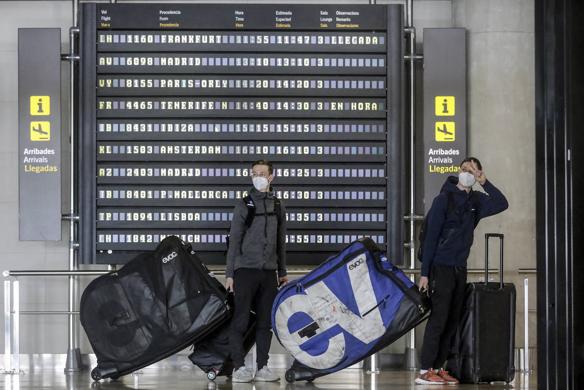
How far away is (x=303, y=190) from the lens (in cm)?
1274

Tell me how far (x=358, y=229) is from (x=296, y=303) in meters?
1.95

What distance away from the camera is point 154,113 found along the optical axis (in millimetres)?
12695

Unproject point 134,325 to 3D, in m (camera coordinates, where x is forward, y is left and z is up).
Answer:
(10.92, 1.34, -1.11)

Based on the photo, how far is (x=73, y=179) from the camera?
13.0 m

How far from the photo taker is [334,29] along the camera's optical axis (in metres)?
12.8

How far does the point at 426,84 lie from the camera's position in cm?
1295

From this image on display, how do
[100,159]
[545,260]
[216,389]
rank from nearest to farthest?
[545,260] < [216,389] < [100,159]

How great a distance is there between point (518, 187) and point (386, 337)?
3157 millimetres

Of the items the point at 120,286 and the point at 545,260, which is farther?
the point at 120,286

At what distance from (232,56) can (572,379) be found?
7.02 m

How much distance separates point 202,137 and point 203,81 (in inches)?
21.7

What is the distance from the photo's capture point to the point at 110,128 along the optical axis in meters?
12.7

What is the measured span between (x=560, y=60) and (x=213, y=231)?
260 inches

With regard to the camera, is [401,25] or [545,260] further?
[401,25]

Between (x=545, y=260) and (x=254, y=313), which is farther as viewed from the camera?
(x=254, y=313)

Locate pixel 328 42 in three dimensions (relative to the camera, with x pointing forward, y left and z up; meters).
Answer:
(12.78, -0.36, 1.52)

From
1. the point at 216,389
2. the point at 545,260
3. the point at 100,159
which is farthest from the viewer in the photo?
the point at 100,159

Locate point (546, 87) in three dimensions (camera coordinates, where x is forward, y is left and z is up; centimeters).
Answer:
(656, -130, 55)

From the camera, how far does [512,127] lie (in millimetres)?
13086

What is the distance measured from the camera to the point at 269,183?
11.3 meters

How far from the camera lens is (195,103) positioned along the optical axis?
1268cm

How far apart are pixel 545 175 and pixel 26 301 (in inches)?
319
